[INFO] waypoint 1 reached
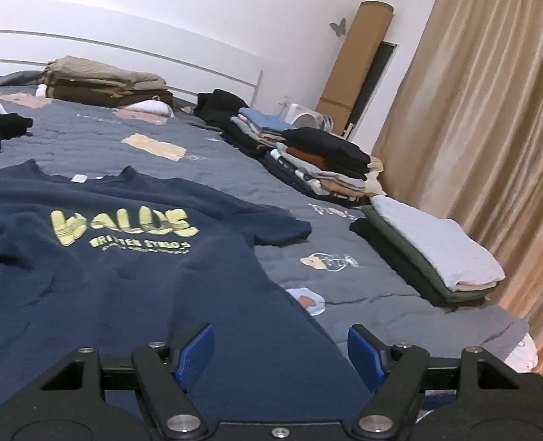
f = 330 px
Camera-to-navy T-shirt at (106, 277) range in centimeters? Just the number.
30.6
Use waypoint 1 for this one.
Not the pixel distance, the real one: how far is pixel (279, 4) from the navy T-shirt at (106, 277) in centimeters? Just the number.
210.6
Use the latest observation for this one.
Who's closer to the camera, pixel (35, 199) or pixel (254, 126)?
pixel (35, 199)
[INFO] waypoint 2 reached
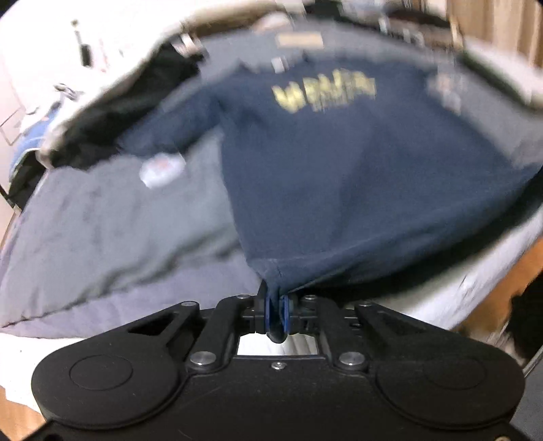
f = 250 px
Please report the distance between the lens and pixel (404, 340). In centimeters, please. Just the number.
6.5
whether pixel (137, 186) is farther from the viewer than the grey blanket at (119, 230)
Yes.
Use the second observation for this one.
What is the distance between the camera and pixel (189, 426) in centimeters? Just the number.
3.6
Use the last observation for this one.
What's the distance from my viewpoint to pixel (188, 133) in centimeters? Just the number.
36.2
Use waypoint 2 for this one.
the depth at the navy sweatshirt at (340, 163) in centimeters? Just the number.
28.3
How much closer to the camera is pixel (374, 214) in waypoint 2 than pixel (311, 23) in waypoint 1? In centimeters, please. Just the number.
173.7
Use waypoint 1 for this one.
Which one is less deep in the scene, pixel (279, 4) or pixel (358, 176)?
pixel (358, 176)
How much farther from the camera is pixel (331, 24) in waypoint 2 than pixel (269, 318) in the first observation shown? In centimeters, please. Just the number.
82.0
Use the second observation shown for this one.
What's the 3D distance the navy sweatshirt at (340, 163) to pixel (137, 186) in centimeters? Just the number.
27.1
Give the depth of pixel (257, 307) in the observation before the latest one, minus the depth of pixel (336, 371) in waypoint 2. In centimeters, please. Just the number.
29.6
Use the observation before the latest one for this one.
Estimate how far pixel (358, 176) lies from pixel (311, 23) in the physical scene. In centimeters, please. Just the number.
149.6
